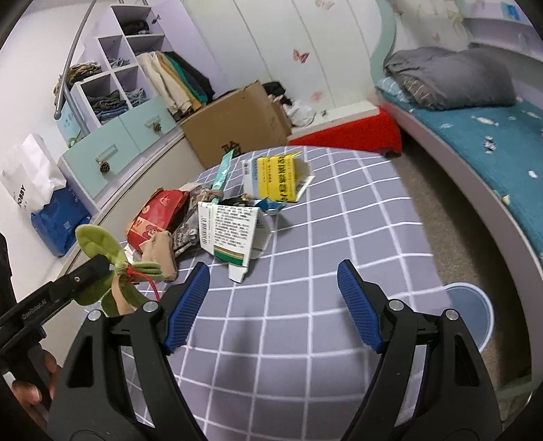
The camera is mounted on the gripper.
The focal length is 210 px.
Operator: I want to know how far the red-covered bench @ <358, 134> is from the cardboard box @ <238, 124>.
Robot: Around 81.1 centimetres.
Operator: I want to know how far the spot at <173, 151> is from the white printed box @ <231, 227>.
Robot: Around 98.8 centimetres.
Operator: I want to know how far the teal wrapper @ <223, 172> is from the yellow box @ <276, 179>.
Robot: Around 8.0 centimetres.
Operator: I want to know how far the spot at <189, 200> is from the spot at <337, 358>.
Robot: Around 28.0 centimetres.
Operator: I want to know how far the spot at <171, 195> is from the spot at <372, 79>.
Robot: Around 168.5 centimetres.
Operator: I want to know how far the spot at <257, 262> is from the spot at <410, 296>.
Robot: Around 14.4 centimetres.
